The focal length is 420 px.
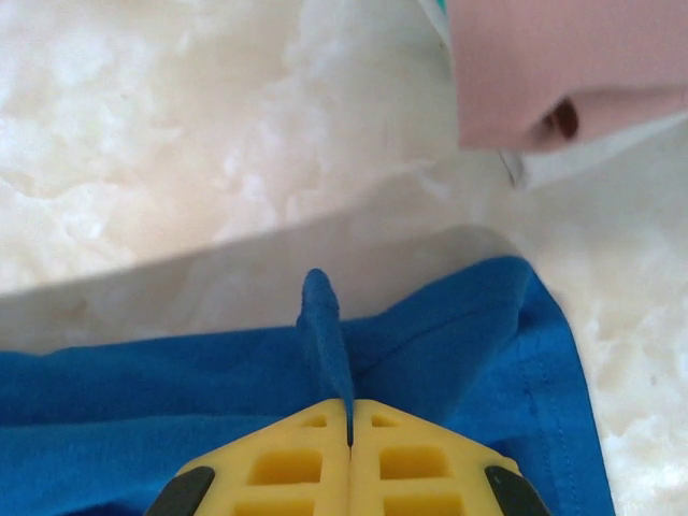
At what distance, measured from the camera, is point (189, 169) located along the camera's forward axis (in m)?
0.16

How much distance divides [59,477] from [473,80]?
15.0 centimetres

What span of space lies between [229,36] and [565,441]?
18.8 centimetres

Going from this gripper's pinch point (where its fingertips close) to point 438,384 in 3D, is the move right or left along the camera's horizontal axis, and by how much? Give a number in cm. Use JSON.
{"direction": "right", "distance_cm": 2.9}

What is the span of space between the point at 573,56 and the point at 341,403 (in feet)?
0.24

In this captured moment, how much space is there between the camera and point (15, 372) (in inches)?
6.13

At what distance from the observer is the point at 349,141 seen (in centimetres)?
15.4

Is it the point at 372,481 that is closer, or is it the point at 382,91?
the point at 372,481

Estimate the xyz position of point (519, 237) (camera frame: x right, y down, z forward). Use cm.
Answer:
(6.2, -0.9, 14.9)

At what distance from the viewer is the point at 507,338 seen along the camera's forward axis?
0.14m

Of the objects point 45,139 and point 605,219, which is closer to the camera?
point 605,219

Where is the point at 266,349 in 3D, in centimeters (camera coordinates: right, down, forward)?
(-2.9, 3.2, 15.4)

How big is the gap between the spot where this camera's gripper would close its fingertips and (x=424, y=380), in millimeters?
47

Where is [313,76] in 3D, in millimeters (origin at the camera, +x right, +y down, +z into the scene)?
(-11, -68, 155)

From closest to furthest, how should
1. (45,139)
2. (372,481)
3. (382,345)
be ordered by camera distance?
(372,481)
(382,345)
(45,139)

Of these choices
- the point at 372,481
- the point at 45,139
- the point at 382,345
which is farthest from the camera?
the point at 45,139

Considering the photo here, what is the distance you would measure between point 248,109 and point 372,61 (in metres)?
0.05

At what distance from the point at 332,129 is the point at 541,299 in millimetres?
95

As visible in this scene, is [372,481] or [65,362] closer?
[372,481]

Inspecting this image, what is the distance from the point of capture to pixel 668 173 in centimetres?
14.3

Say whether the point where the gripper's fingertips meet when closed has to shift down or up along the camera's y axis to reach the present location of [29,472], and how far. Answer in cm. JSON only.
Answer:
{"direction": "down", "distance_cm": 2.6}

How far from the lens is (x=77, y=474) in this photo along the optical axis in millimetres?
122

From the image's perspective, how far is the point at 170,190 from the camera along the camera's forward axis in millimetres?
162

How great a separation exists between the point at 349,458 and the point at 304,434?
0.035 ft

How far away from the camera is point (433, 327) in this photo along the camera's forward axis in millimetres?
141

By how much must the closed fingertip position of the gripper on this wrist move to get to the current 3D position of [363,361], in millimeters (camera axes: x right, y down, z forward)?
(6, -2, 49)

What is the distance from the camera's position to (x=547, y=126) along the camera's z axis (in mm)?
75
